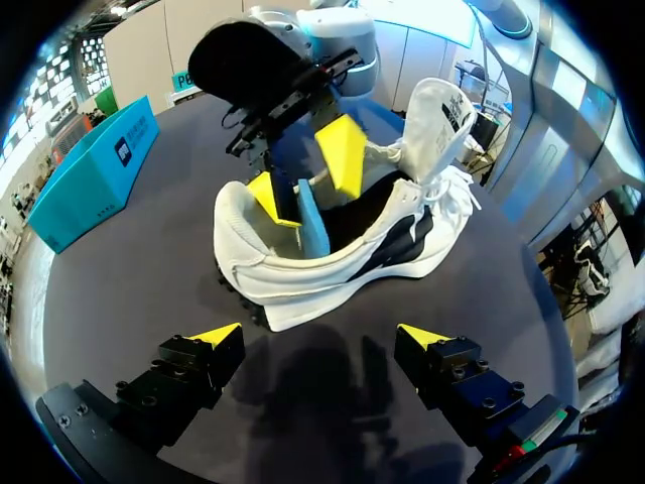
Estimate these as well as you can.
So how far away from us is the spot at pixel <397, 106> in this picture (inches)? Estimated at 80.2 in.
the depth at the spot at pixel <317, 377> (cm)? About 15.6 cm from the camera.
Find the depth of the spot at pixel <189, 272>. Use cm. The camera is 20.5 cm from the spot at pixel <189, 272>.
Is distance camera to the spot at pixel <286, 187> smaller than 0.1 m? no
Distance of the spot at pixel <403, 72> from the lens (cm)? I'd say 162.0 cm.
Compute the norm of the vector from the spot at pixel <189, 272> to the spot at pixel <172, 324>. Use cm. I'd say 6.2 cm.
